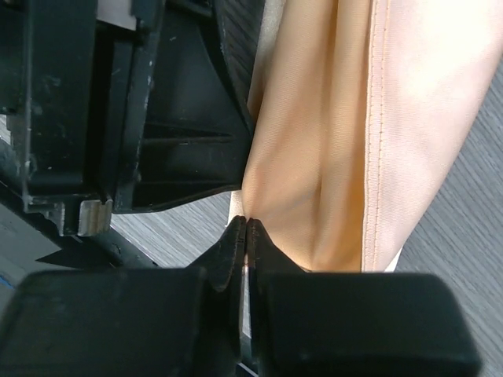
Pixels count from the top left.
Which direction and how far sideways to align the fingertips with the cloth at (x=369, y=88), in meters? right: 0.048 metres
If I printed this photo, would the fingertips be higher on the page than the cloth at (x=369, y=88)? no
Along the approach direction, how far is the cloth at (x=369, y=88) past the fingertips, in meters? 0.023 metres
